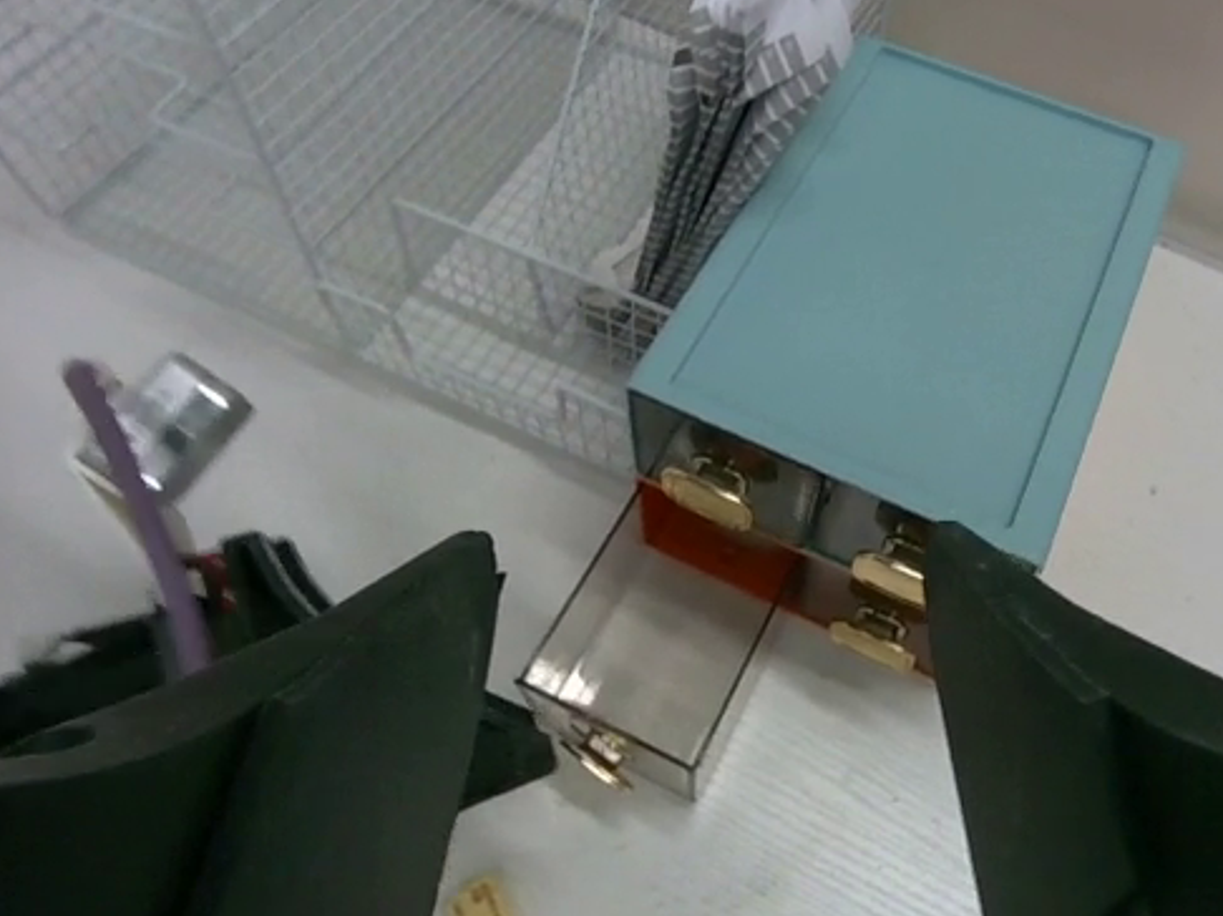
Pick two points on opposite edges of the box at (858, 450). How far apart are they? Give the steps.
Physical span ≈ 16.0 cm
Opposite edges: (637, 370), (1056, 522)
Apparent span = √((1056 − 637)² + (522 − 370)²) = 446 px
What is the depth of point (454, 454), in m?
0.518
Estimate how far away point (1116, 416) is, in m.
0.549
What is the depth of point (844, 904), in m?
0.413
